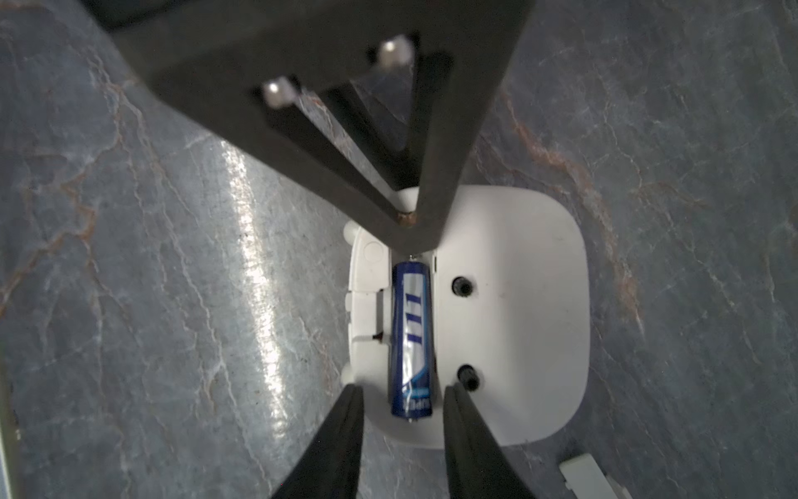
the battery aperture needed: 1.4 centimeters
